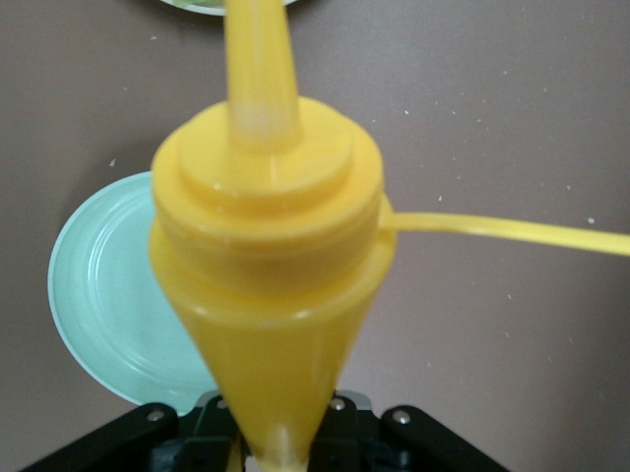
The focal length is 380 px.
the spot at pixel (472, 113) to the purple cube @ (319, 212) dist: No purple cube in view
larger camera distance the spot at pixel (170, 56) or the spot at pixel (189, 416): The spot at pixel (170, 56)
farther one between the yellow sauce bottle @ (271, 256) and the spot at pixel (436, 132): The spot at pixel (436, 132)
